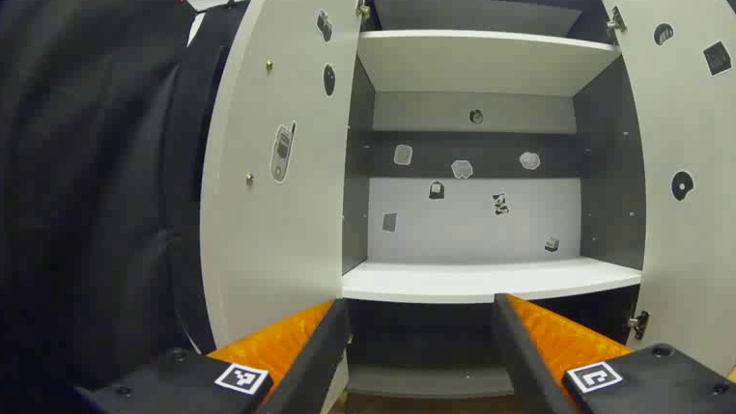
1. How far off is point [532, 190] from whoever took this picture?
65.5 cm.
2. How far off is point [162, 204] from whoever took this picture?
89.4 cm.
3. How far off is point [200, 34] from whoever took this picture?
99.8 cm.
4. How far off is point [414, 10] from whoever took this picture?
58.4 cm.
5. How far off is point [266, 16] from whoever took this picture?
19.7 cm.
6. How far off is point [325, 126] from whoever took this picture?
37.0 cm.
